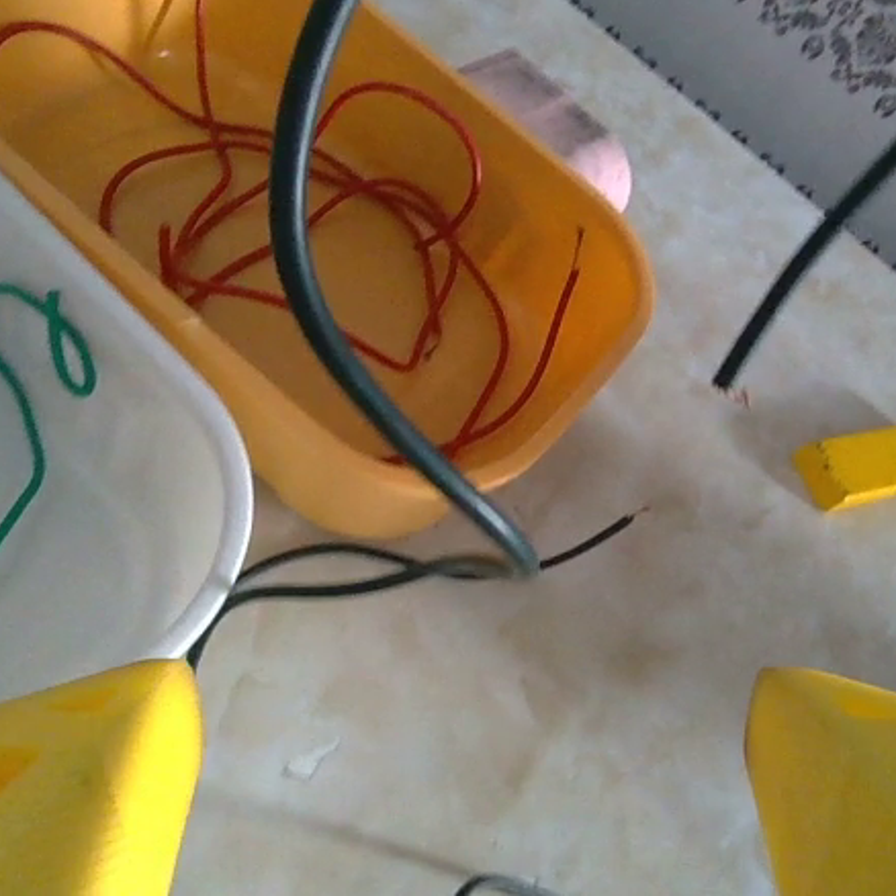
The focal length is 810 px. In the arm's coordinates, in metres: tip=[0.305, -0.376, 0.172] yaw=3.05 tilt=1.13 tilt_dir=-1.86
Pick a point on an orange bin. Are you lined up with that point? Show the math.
Orange bin: pixel (616, 303)
Where the gripper would land if it went straight down: (241, 865)
Gap right in the image ≈ 0.094 m
Gap up in the image ≈ 0.180 m
Image right, in the arm's axes = (cos(yaw), sin(yaw)) = (cos(3.05), sin(3.05)) = (-0.996, 0.091)
Image up, in the arm's axes = (-sin(yaw), cos(yaw)) = (-0.091, -0.996)
Move = gap right × image right + gap up × image up = 0.094 × (-0.996, 0.091) + 0.180 × (-0.091, -0.996) = (-0.110, -0.171) m
New position = tip + move = (0.305, -0.376) + (-0.110, -0.171) = (0.195, -0.547) m
Length of the move = √((-0.110)² + (-0.171)²) = 0.203 m
Lined up (within 0.02 m)? 0.203 ≥ 0.02, so no
